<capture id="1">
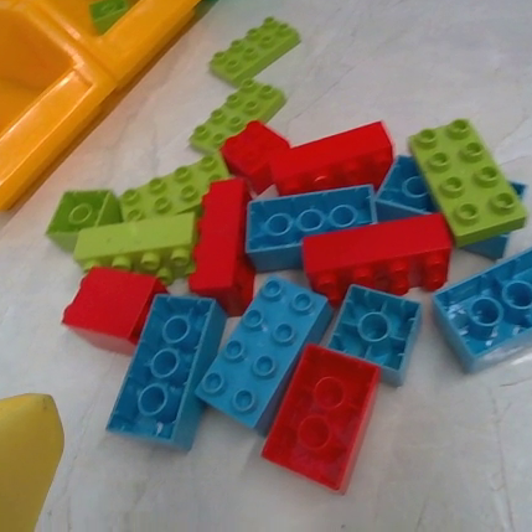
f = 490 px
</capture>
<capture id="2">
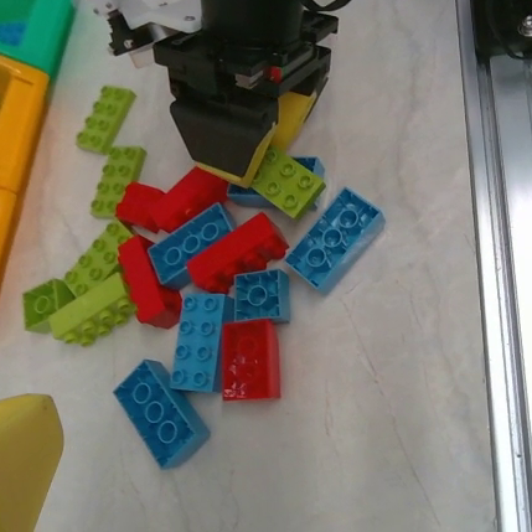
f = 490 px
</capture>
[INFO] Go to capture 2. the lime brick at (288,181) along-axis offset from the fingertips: 236 millimetres.
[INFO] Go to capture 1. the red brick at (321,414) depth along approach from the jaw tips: 71 millimetres.
